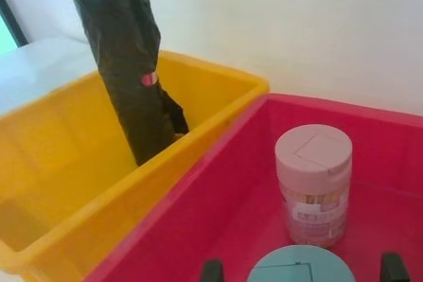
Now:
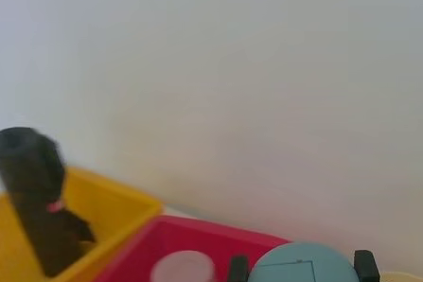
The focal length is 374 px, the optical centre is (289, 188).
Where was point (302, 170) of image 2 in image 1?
out of view
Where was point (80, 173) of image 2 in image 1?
[170, 54]
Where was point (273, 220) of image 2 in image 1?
[398, 109]
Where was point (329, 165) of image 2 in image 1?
out of view
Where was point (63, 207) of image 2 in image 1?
[157, 84]
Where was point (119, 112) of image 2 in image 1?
out of view
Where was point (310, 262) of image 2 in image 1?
moved
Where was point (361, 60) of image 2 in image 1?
out of view
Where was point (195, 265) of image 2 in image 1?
[327, 139]
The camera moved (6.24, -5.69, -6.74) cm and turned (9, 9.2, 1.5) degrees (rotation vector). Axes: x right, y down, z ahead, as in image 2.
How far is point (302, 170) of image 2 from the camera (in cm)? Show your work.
Match in image 1: out of view, so can't triangulate
Depth ~ 38.6 cm
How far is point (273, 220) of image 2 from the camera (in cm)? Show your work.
Match in image 1: (398, 109)
Lens distortion: small
Corrected for the turn = (398, 109) rotated by (-9, -9.2, -1.5) degrees = (332, 169)
Parallax in x = 332 - 273 = 59 px
Pixels from centre = 332 - 289 = 43 px
Depth = (focal length * move right - pixels from centre * move ahead) / parallax = (374 * 6.24 - 43 * (-6.74)) / 59 = (2333.76 - (-289.82)) / 59 = 2623.58 / 59 = 44.5 cm
